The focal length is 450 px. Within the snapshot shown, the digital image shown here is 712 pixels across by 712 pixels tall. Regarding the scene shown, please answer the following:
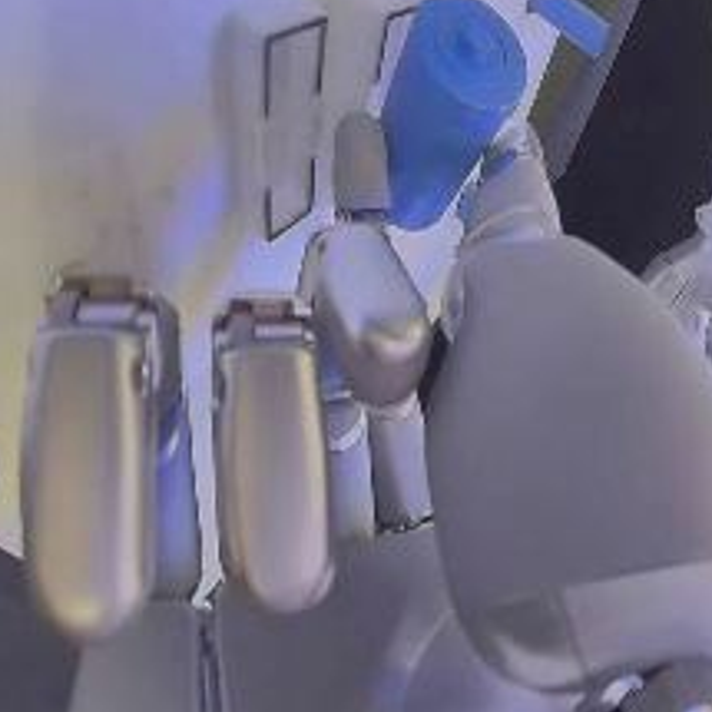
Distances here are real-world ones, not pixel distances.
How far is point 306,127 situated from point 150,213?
44 mm

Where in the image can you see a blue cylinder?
[452,104]

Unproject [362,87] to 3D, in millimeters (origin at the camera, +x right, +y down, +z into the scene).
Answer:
(0, -60, 117)

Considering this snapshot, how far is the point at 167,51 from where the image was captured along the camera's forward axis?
0.271 feet

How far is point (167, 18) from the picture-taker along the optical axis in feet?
0.255

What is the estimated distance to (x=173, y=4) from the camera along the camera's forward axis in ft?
0.252

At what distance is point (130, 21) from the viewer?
0.238 feet

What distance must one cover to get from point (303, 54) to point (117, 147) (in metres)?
0.046

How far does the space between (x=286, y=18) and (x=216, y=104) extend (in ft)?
0.081

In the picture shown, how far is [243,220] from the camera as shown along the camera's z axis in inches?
5.26

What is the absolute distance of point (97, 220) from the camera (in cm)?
9.4

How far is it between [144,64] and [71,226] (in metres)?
0.033

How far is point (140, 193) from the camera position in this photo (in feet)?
0.327

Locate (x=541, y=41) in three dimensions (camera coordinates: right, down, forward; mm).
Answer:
(114, -159, 235)

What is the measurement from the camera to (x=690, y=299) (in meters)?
0.295
